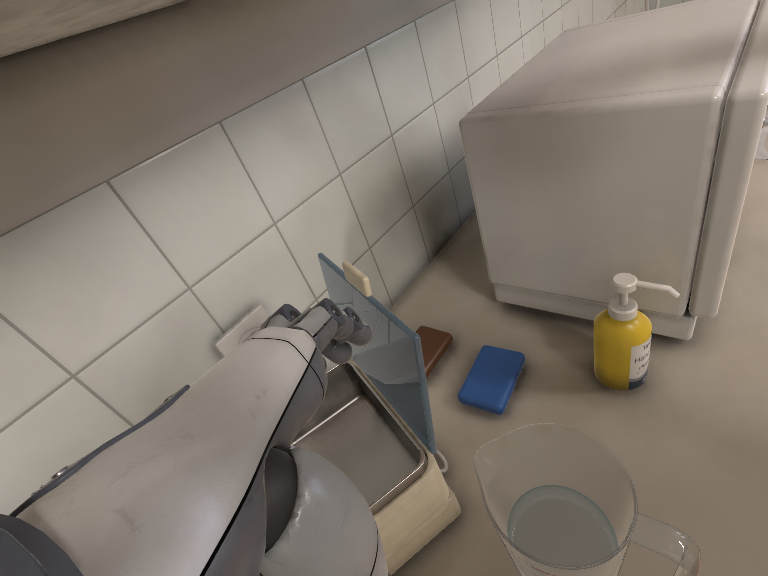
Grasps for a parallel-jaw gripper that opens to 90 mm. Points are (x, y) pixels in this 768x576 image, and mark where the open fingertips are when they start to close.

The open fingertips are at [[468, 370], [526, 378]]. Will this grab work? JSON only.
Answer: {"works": true}

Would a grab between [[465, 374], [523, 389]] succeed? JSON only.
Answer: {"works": true}

